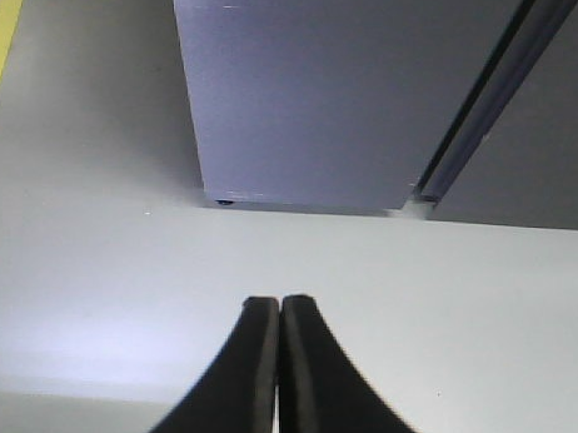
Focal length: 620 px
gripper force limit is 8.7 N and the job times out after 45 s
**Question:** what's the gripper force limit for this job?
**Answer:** 8.7 N

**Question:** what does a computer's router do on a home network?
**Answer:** passes data between devices and the internet

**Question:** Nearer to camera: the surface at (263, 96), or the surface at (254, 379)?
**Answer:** the surface at (254, 379)

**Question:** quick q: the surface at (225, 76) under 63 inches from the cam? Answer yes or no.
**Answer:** yes

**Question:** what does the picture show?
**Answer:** a dark gripper pointing across a pale, mostly empty surface toward some flat blue-grey panels.

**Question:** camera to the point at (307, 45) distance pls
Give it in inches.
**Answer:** 27.4 inches

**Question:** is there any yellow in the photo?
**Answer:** yes, at the upper left edge

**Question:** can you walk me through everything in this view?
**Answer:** a dark gripper with two pointed fingers comes up from the bottom of the picture over a pale grey surface. behind it are flat blue-grey panels with a dark gap between them on the right. there's also a bit of yellow along the left edge near the top.

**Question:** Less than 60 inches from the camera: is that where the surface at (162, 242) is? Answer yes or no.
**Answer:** yes

